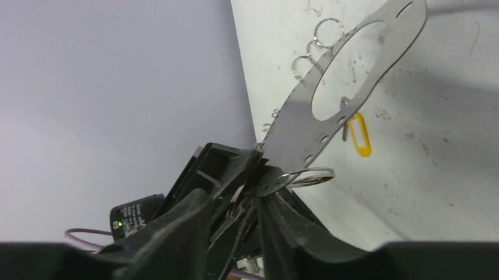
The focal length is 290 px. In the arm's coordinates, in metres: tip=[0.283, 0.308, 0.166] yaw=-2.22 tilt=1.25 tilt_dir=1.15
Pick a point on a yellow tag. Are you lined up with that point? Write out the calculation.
Yellow tag: pixel (362, 139)
Where the gripper would land, going straight down: (480, 115)
Gap right in the image: about -0.055 m
Gap up in the image: about -0.112 m
Image right, in the arm's axes = (cos(yaw), sin(yaw)) = (cos(-2.22), sin(-2.22)) = (-0.605, -0.797)
Image up, in the arm's axes = (-sin(yaw), cos(yaw)) = (0.797, -0.605)
Move = gap right * image right + gap up * image up = -0.055 * (-0.605, -0.797) + (-0.112) * (0.797, -0.605) = (-0.056, 0.112) m
Goal = tip + move = (0.283, 0.308) + (-0.056, 0.112) = (0.227, 0.420) m
Distance to move = sqrt((-0.056)^2 + 0.112^2) = 0.125 m
Lined up (within 0.02 m)? 0.125 >= 0.02, so no
